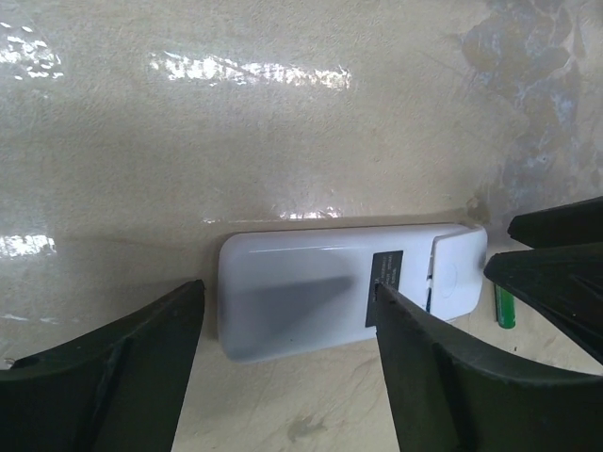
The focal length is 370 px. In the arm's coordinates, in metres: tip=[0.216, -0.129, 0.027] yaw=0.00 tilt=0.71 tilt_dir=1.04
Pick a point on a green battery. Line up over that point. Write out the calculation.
Green battery: at (503, 301)
Where the gripper would land: (287, 289)
Offset right in the picture ≈ 0.152 m
Offset up in the picture ≈ -0.042 m
Picture right, in the arm's axes = (cos(yaw), sin(yaw)) = (cos(0.00), sin(0.00)) = (1.000, 0.000)
Picture up, in the arm's axes = (-sin(yaw), cos(yaw)) = (0.000, 1.000)
Move = offset right × picture right + offset up × picture up = 0.152 × (1.000, 0.000) + (-0.042) × (0.000, 1.000) = (0.152, -0.042) m
Goal = tip + move = (0.216, -0.129) + (0.152, -0.042) = (0.368, -0.171) m
Length of the move = √(0.152² + (-0.042)²) = 0.158 m
Lined up to begin with (within 0.02 m)? 0.158 ≥ 0.02, so no
